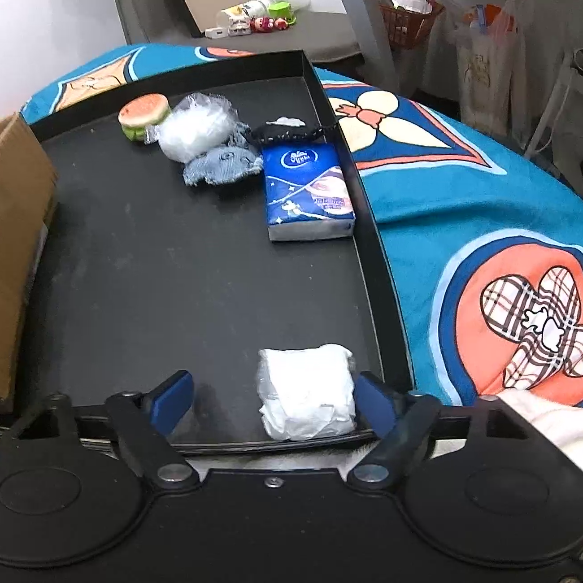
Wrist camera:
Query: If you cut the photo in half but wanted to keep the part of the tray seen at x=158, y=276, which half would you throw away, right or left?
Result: right
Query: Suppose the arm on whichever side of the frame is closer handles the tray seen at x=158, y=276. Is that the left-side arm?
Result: yes
